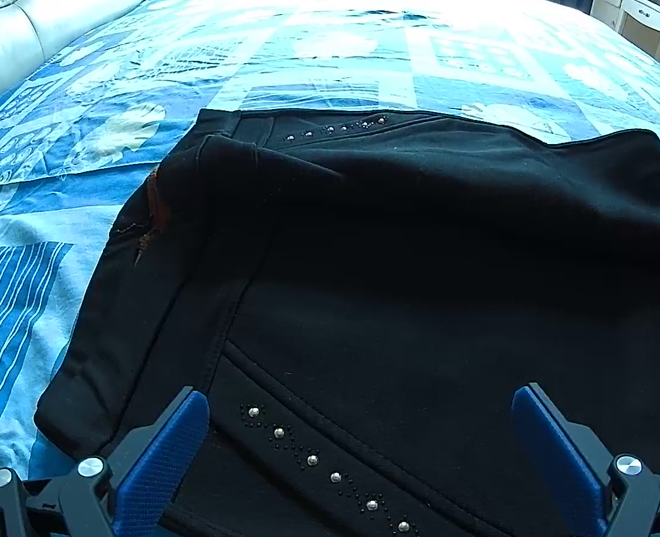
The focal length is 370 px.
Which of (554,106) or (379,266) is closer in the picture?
(379,266)

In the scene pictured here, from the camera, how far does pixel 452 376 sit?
157 mm

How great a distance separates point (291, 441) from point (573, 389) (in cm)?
13.7

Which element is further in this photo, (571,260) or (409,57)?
(409,57)

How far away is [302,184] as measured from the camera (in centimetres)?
21.0

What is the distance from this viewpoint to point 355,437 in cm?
14.2

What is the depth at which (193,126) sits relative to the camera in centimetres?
30.7

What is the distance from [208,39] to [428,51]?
39.1cm

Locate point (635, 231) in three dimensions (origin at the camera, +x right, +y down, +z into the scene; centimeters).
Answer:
(19.8, -2.7, 18.1)

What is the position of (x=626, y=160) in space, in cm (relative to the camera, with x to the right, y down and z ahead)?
(24.9, -9.7, 23.1)

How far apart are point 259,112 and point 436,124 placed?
0.159 m

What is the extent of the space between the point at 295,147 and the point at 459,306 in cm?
16.5

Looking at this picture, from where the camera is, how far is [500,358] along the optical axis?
16.1 centimetres

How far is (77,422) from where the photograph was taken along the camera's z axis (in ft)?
0.467

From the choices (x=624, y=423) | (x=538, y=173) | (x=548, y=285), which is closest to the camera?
(x=624, y=423)

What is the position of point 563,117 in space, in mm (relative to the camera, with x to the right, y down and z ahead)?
(267, -180, 343)

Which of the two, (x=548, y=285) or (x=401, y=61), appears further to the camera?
(x=401, y=61)

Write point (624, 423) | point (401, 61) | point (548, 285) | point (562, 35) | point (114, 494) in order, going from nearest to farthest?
1. point (114, 494)
2. point (624, 423)
3. point (548, 285)
4. point (401, 61)
5. point (562, 35)

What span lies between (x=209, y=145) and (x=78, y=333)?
14.3 centimetres

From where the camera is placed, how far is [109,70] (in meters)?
0.528

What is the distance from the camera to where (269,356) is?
16.8cm

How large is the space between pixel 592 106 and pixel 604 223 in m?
0.321

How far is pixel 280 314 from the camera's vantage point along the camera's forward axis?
0.599 ft
